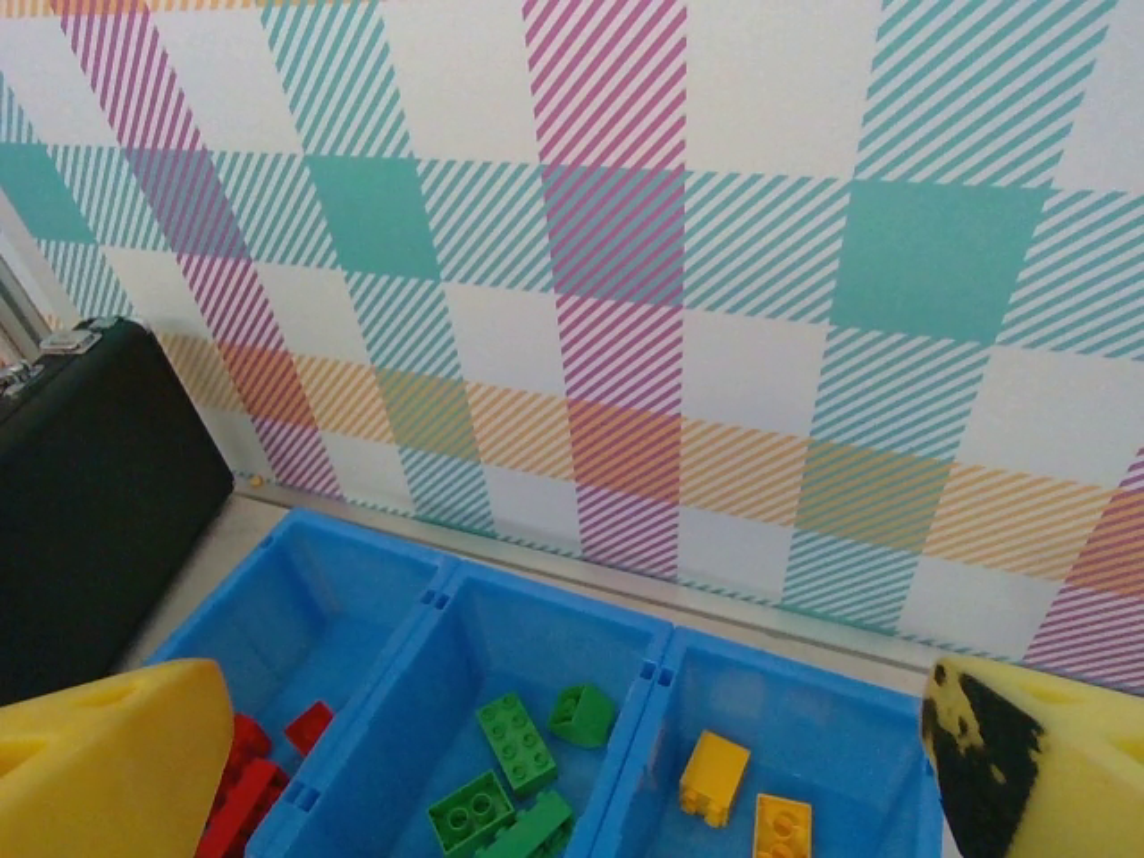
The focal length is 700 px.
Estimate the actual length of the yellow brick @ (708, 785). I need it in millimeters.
about 48 mm
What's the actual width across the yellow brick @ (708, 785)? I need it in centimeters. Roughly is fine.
about 3 cm
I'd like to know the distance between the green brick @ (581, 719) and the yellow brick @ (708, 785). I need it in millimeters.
about 93 mm
